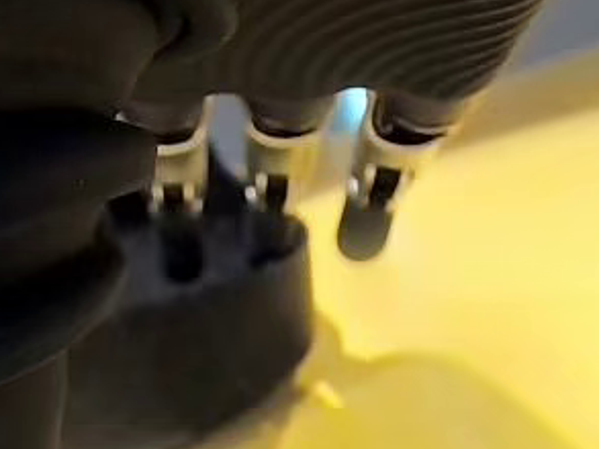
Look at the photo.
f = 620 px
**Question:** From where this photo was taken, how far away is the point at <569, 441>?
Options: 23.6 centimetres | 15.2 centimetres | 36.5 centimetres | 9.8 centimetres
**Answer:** 15.2 centimetres

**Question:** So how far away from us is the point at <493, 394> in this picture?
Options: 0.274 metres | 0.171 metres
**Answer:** 0.171 metres

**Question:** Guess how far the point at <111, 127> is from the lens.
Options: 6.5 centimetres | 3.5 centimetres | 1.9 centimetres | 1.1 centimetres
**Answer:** 6.5 centimetres

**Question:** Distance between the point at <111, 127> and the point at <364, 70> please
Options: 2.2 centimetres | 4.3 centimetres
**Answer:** 4.3 centimetres

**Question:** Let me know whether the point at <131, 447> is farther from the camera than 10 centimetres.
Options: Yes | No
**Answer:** Yes

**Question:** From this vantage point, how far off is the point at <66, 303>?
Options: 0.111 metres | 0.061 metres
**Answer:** 0.061 metres

